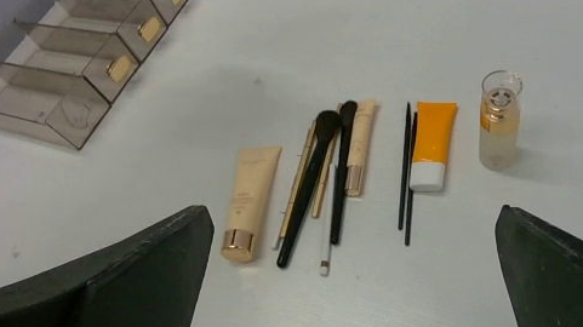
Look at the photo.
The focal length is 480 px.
- Gust hitting the soft orange tube at 434,115 on its outward-facing side: would it move right or left in the photo?
= left
- To drag the beige tube at 256,166 away from the vial, should I pull it leftward in the picture?
= yes
- Sweeping your gaze from the left side of the picture, which of the soft orange tube at 434,115 or the beige tube at 256,166 would you notice later?
= the soft orange tube
- Looking at a transparency of this image from its reverse side, is the vial to the left or right?
= left
